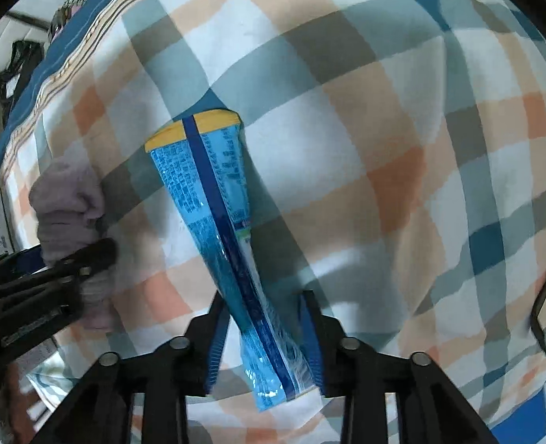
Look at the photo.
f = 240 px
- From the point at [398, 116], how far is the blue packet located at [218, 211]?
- roughly 9.2 cm
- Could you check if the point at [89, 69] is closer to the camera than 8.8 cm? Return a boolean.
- false
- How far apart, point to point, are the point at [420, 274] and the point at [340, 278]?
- roughly 4.8 cm
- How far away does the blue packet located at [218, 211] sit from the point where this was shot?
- roughly 10.2 cm
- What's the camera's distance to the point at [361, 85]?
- roughly 9.0 cm
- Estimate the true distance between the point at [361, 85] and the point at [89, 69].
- roughly 19.2 cm
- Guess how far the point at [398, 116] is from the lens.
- roughly 9.2 cm
